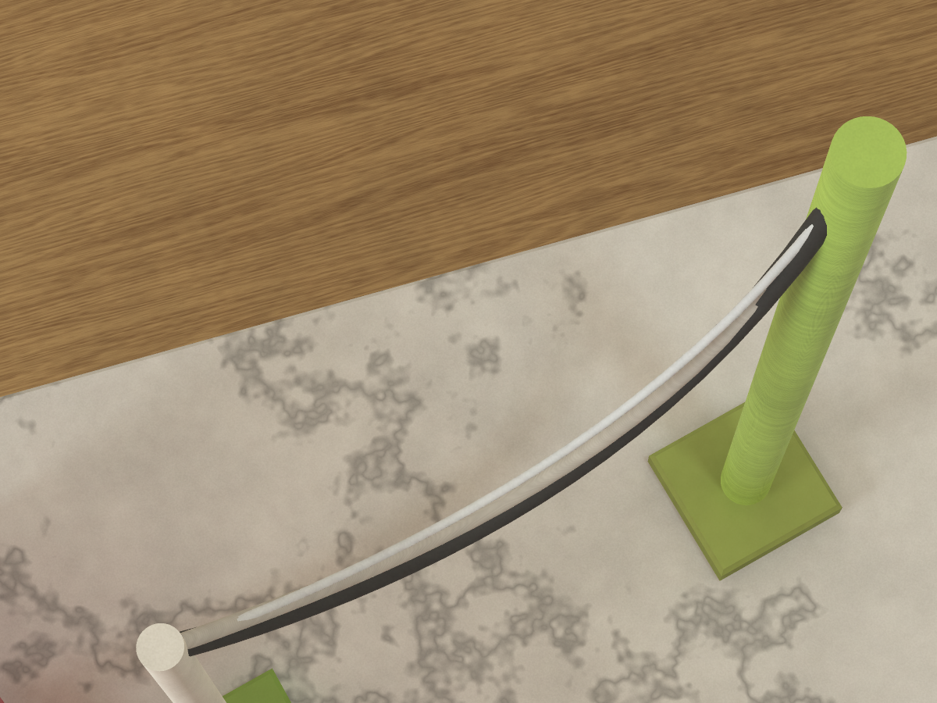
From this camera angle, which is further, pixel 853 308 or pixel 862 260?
pixel 853 308

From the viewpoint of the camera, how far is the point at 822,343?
955 millimetres

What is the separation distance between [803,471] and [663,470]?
61 millimetres

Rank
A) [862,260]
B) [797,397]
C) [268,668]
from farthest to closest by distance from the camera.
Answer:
[268,668] → [797,397] → [862,260]

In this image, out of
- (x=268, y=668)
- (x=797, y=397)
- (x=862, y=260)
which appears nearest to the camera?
(x=862, y=260)

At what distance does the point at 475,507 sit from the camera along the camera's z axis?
3.107 feet

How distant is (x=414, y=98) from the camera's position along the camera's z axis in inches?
83.67

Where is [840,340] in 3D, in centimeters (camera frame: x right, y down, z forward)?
(16.7, -0.5, 123.5)

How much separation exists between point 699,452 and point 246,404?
0.203m

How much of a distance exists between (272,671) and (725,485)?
0.211m

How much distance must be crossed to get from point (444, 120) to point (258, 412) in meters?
0.917

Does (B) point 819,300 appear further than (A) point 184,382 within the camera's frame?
No

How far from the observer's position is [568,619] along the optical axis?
1202 millimetres

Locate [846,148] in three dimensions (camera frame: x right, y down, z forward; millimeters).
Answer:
(109, -59, 796)

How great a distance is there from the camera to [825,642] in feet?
3.931

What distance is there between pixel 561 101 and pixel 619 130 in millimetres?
51

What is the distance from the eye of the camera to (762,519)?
1198 mm

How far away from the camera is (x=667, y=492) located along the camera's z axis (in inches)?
47.76

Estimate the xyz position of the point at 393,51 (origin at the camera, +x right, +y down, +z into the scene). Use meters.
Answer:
(-0.059, -0.233, 2.136)

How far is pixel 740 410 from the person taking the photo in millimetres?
1211

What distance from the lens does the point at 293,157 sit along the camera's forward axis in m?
2.113

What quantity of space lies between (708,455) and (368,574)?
298 mm

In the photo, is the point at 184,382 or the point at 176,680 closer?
the point at 176,680
